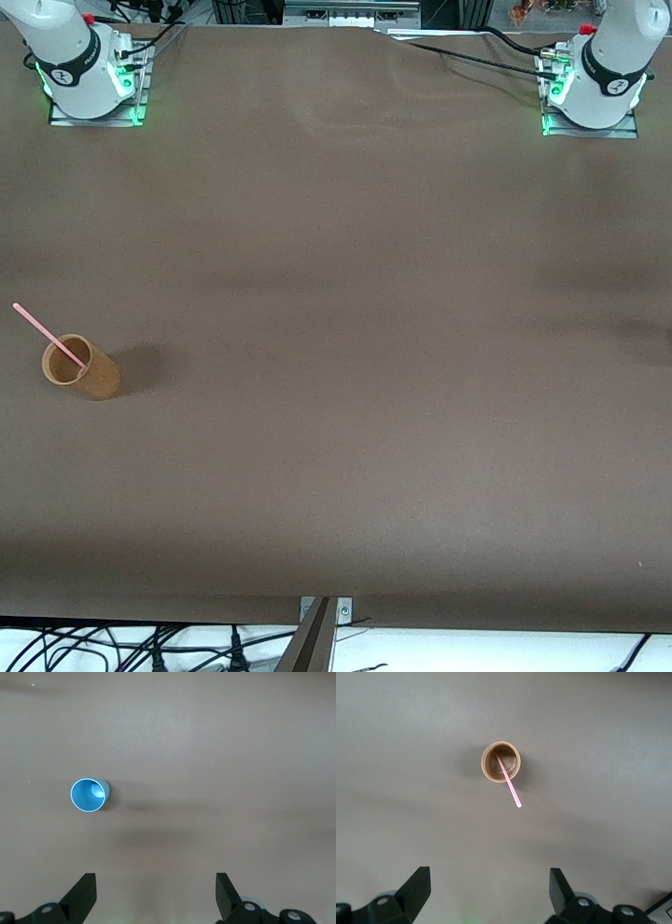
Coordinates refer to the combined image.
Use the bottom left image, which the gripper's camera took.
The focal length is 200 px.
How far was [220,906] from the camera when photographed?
5.30 inches

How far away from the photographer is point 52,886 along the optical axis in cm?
62.1

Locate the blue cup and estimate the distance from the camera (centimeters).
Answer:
[88, 795], 53.8 centimeters

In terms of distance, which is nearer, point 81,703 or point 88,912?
point 88,912

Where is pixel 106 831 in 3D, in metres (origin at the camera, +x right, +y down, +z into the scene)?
(-0.183, 0.090, 0.591)

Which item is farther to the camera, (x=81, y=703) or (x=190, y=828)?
(x=190, y=828)

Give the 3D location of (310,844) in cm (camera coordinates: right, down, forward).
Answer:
(44.8, 14.1, 64.1)

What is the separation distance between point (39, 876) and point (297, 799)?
80.8cm

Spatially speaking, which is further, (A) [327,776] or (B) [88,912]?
(A) [327,776]

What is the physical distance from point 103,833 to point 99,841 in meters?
0.03

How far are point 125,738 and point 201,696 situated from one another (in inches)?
8.80

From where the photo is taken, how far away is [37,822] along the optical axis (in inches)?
22.54

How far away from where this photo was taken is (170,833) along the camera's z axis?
604 millimetres

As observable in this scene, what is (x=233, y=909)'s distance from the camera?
0.11 meters

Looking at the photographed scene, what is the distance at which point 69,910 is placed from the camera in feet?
0.38

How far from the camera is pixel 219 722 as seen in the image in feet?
1.77

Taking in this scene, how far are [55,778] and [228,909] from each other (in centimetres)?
56.3

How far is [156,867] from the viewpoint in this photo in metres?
0.63
